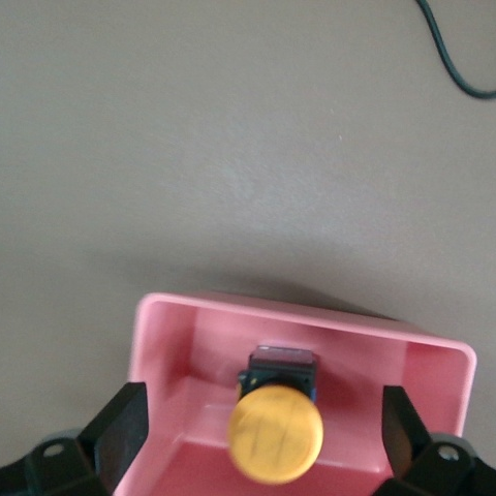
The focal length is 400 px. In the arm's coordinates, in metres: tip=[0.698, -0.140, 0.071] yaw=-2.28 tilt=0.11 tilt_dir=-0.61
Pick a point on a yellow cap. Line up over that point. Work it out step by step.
Yellow cap: at (275, 426)
Going straight down, the gripper lands at: (268, 394)
Offset right in the image ≈ 0.003 m
Offset up in the image ≈ -0.011 m
Image right, in the arm's axes = (cos(yaw), sin(yaw)) = (cos(-2.28), sin(-2.28)) = (-0.651, -0.759)
Image up, in the arm's axes = (-sin(yaw), cos(yaw)) = (0.759, -0.651)
Move = offset right × image right + offset up × image up = 0.003 × (-0.651, -0.759) + (-0.011) × (0.759, -0.651) = (-0.010, 0.005) m
Target = tip + move = (0.698, -0.140) + (-0.010, 0.005) = (0.688, -0.135) m
Distance to move = √((-0.010)² + 0.005²) = 0.011 m
Lined up before the move (within 0.02 m)? 0.011 < 0.02, so yes
